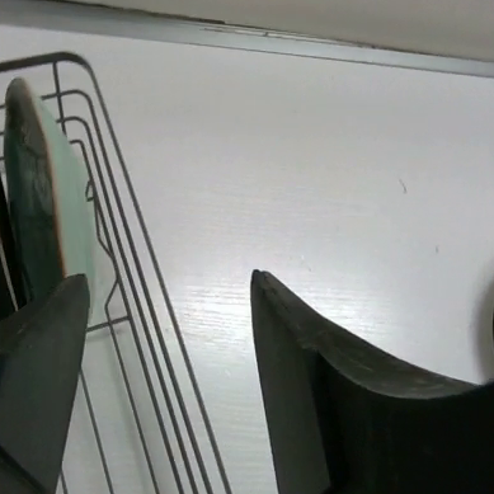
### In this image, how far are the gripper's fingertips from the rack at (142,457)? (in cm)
The rack at (142,457) is 27.6 cm away.

